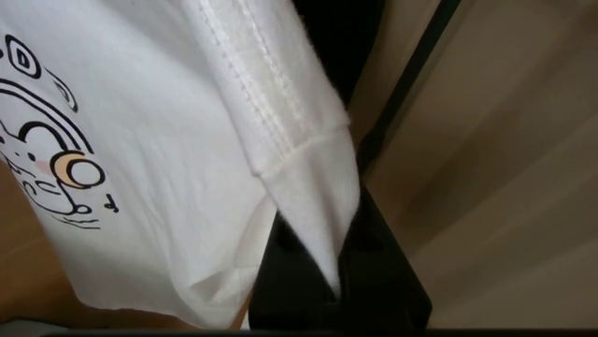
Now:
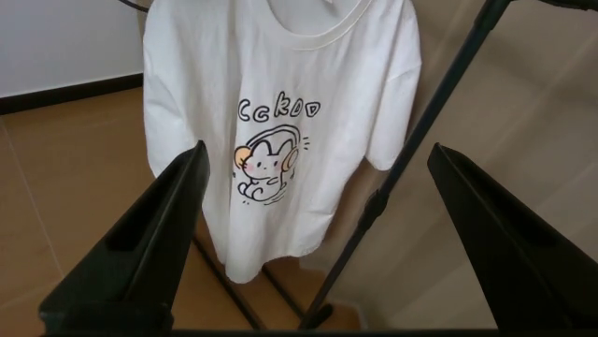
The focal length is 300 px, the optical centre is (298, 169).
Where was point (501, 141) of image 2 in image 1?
[515, 76]
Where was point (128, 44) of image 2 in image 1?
out of view
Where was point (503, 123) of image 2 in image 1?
[519, 53]
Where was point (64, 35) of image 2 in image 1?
out of view
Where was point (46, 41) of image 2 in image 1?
out of view
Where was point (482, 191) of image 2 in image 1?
on the gripper
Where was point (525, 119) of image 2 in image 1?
[546, 46]
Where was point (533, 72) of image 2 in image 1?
out of view
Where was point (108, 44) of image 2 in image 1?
out of view
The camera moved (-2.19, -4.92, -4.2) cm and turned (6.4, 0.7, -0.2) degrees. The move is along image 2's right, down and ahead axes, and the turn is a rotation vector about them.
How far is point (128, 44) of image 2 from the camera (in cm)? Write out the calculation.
Match in image 1: out of view, so can't triangulate
Depth ≈ 167.3 cm
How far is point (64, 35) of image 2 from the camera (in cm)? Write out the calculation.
Match in image 1: out of view, so can't triangulate
Depth ≈ 146.1 cm
